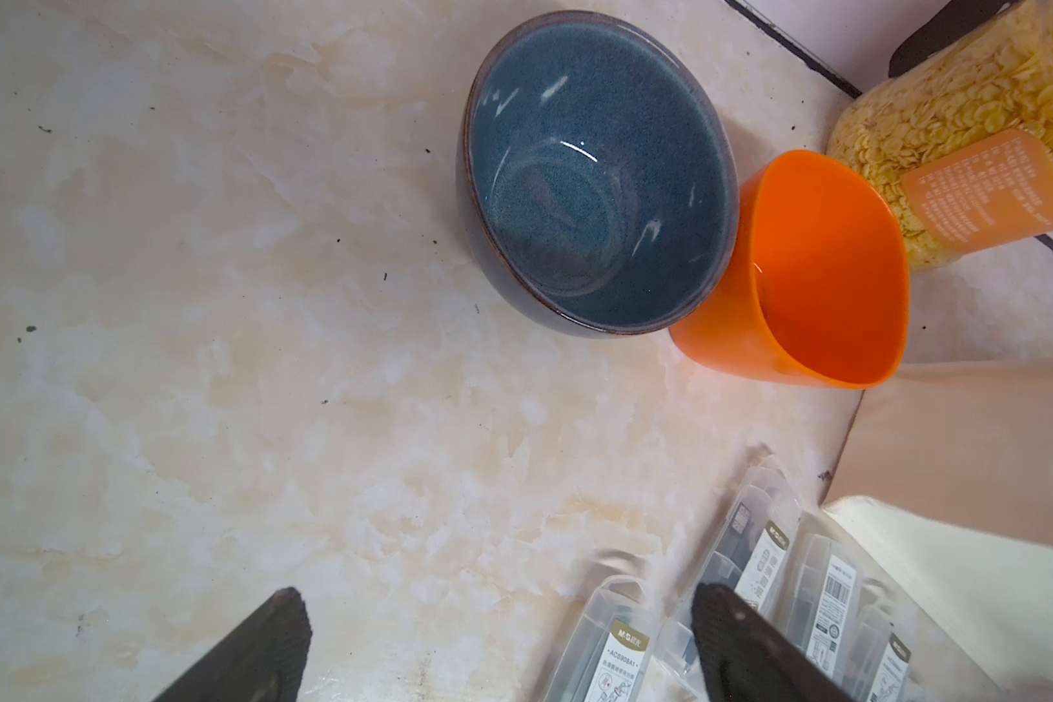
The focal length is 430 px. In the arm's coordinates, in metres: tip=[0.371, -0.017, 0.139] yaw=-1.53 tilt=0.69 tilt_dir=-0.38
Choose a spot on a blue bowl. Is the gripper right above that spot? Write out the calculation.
Blue bowl: pixel (596, 170)
Spot straight below the gripper: (415, 523)
Offset right in the picture ≈ 0.097 m
Offset up in the picture ≈ 0.181 m
Picture right, in the arm's axes = (cos(yaw), sin(yaw)) = (cos(-1.53), sin(-1.53)) = (0.041, -0.999)
Picture up, in the arm's axes = (-sin(yaw), cos(yaw)) = (0.999, 0.041)
Move = offset right × picture right + offset up × picture up = 0.097 × (0.041, -0.999) + 0.181 × (0.999, 0.041) = (0.185, -0.089) m
Goal = tip + move = (0.371, -0.017) + (0.185, -0.089) = (0.556, -0.106) m
Length of the move = √(0.185² + (-0.089)²) = 0.205 m
Lined up (within 0.02 m)? 0.205 ≥ 0.02, so no
